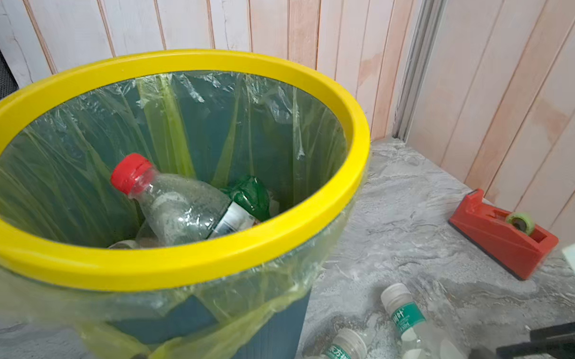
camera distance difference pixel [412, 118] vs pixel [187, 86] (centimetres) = 48.5
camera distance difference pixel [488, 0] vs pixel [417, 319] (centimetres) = 21.0
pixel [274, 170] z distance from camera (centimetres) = 37.7
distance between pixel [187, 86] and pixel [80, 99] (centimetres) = 9.8
